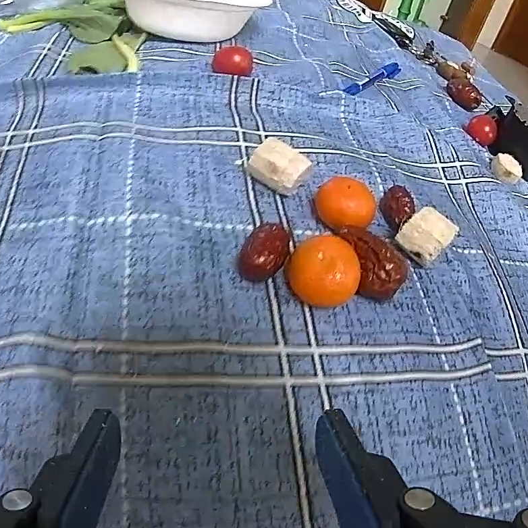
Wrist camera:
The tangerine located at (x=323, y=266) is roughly 3.3 cm across.
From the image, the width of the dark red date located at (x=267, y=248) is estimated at 2.0 cm.
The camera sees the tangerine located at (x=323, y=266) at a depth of 17.7 cm.
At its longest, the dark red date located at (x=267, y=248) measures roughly 3.1 cm.
